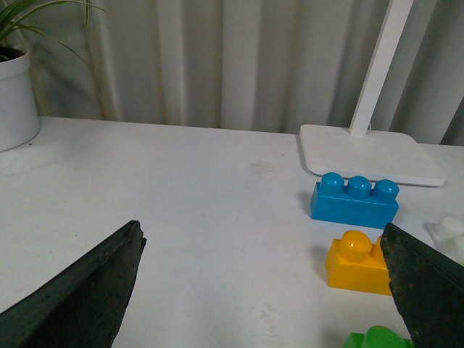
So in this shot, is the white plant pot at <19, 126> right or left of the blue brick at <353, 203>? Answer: left
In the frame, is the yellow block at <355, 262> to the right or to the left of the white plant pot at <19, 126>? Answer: right
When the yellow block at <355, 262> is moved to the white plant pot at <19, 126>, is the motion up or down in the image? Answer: up
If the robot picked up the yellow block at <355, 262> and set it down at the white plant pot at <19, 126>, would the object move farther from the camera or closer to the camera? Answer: farther
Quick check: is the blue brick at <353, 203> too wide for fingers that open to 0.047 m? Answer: yes
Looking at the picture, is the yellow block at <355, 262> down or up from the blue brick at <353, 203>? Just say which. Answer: down
